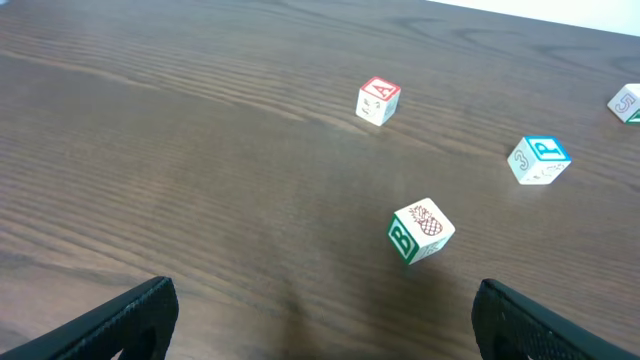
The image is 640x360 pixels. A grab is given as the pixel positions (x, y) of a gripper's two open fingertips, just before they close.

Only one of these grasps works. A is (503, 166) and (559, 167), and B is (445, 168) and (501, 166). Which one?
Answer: A

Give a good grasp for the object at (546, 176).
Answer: [[498, 170], [570, 175]]

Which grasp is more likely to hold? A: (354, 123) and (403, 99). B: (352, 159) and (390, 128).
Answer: A

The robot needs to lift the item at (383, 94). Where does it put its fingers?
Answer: [[354, 96], [399, 119]]

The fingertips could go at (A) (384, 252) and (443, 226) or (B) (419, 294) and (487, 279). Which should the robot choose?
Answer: A

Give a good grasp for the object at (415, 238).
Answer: [[376, 228], [452, 252]]

